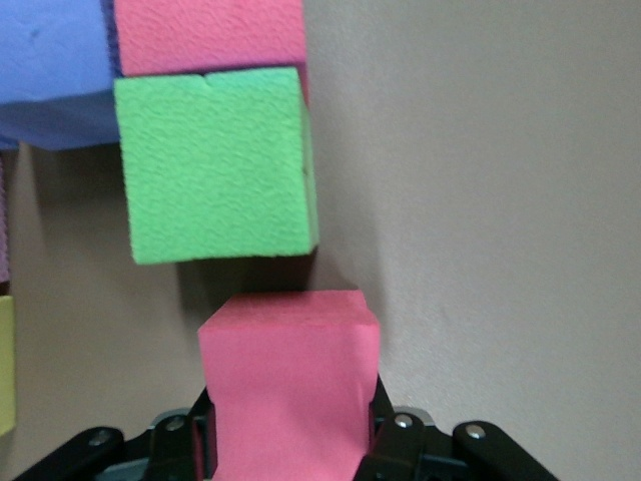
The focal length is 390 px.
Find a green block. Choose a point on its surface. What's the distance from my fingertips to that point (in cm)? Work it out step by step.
Where the fingertips would meet: pixel (297, 383), depth ≈ 16.4 cm
Green block: pixel (216, 144), depth ≈ 12.4 cm
Forward = object depth − fingertip depth = 12.4 − 16.4 = -4.0 cm
Right of the fingertips ≈ -2.3 cm
Down from the fingertips ≈ -9.1 cm
Distance = √(forward² + right² + down²) = √((-4.0)² + (-2.3)² + (-9.1)²) = 10.2 cm
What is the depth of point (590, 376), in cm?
19.1
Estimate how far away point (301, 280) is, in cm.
18.6
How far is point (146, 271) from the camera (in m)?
0.18
